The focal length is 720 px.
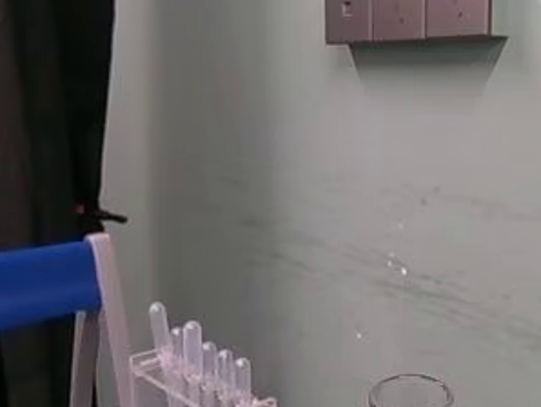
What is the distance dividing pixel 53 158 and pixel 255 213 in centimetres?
31.7

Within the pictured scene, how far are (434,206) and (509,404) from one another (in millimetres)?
251

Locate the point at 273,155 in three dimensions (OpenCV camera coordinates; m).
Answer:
(0.007, -0.074, 1.125)

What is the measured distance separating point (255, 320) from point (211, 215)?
20.8cm

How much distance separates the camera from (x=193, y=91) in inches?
51.26

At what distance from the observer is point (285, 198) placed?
43.67 inches

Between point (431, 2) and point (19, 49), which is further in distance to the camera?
point (19, 49)

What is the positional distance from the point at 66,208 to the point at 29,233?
0.069 meters

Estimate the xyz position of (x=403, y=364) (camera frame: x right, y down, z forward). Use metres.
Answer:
(0.177, 0.214, 0.930)

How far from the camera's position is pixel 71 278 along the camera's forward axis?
743 mm

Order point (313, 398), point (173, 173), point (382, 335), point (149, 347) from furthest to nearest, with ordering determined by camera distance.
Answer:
point (149, 347)
point (173, 173)
point (313, 398)
point (382, 335)

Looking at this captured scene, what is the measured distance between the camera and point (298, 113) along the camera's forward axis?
1.063m

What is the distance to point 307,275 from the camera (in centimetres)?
108.4

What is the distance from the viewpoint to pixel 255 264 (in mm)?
1193

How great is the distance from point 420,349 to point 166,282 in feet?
2.238

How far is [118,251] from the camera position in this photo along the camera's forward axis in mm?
1614

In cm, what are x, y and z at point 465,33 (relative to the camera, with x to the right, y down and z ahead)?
(21.0, -18.3, 75.6)

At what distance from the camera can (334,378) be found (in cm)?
105.3

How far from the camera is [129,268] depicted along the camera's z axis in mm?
1583

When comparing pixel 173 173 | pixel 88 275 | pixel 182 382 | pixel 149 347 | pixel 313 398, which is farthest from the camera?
pixel 149 347

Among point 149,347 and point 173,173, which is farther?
point 149,347

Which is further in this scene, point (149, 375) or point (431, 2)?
point (431, 2)

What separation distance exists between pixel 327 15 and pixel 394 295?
376 mm
